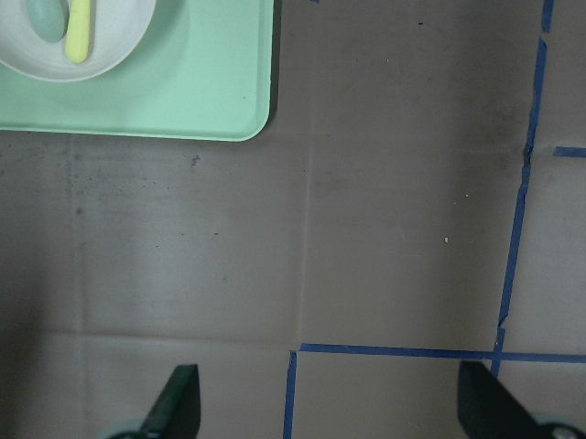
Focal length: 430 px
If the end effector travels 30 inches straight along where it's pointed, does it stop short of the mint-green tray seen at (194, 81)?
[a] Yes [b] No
[b]
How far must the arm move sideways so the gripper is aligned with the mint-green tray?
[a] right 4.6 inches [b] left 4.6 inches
[b]
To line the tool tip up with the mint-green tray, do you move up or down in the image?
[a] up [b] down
[a]
